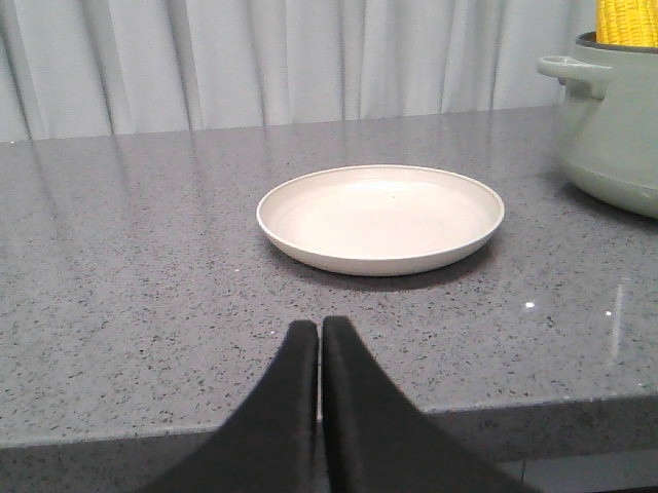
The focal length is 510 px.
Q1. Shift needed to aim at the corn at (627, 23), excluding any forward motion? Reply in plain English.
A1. Shift 26.5 cm to the right and 7.3 cm up.

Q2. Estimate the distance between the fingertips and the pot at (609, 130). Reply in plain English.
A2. approx 37.4 cm

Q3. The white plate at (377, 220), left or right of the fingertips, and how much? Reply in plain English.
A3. Probably 5.8 cm to the right.

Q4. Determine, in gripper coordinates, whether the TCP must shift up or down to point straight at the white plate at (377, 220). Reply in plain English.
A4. To aim directly at the white plate at (377, 220), the end effector must shift, in its own frame, down.

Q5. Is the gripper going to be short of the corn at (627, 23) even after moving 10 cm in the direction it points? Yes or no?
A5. Yes.

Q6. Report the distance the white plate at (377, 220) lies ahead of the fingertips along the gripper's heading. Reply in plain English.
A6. About 30.6 cm.

